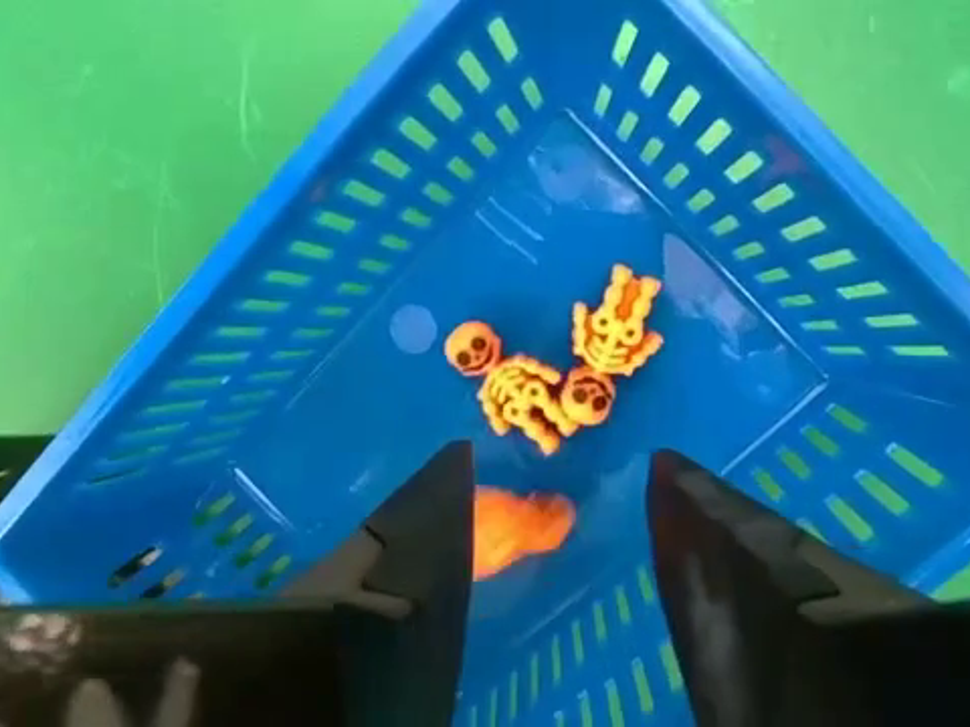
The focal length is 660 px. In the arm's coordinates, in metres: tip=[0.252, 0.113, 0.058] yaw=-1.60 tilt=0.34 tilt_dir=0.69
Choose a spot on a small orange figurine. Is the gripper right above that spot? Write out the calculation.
Small orange figurine: pixel (613, 344)
Spot straight below the gripper: (581, 436)
Gap right in the image ≈ 0.006 m
Gap up in the image ≈ 0.019 m
Image right, in the arm's axes = (cos(yaw), sin(yaw)) = (cos(-1.60), sin(-1.60)) = (-0.029, -1.000)
Image up, in the arm's axes = (-sin(yaw), cos(yaw)) = (1.000, -0.029)
Move = gap right × image right + gap up × image up = 0.006 × (-0.029, -1.000) + 0.019 × (1.000, -0.029) = (0.019, -0.007) m
New position = tip + move = (0.252, 0.113) + (0.019, -0.007) = (0.271, 0.106) m
Length of the move = √(0.019² + (-0.007)²) = 0.02025 m
Lined up (within 0.02 m)? 0.02025 ≥ 0.02, so no
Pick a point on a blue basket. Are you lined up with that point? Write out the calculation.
Blue basket: pixel (560, 140)
Spot straight below the gripper: (581, 436)
Gap right in the image ≈ -0.006 m
Gap up in the image ≈ 0.062 m
Image right, in the arm's axes = (cos(yaw), sin(yaw)) = (cos(-1.60), sin(-1.60)) = (-0.029, -1.000)
Image up, in the arm's axes = (-sin(yaw), cos(yaw)) = (1.000, -0.029)
Move = gap right × image right + gap up × image up = -0.006 × (-0.029, -1.000) + 0.062 × (1.000, -0.029) = (0.062, 0.004) m
New position = tip + move = (0.252, 0.113) + (0.062, 0.004) = (0.314, 0.117) m
Length of the move = √(0.062² + 0.004²) = 0.062 m
Lined up (within 0.02 m)? 0.062 ≥ 0.02, so no
